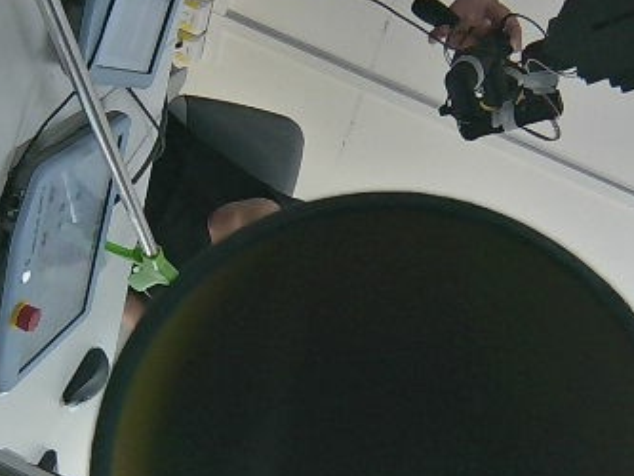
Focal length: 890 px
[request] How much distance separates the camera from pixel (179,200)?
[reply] 1735 mm or so.
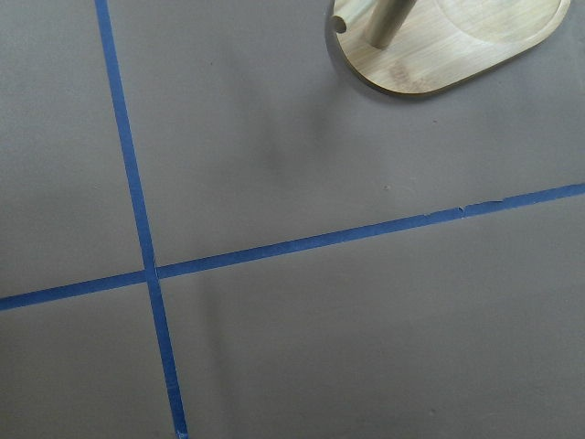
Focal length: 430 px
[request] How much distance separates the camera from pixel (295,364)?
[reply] 353 mm or so.
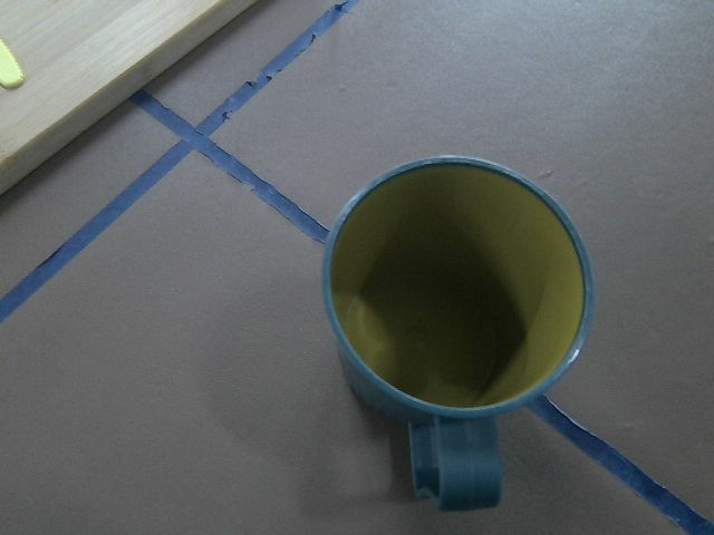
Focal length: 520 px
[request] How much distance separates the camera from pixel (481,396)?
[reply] 233 mm or so.
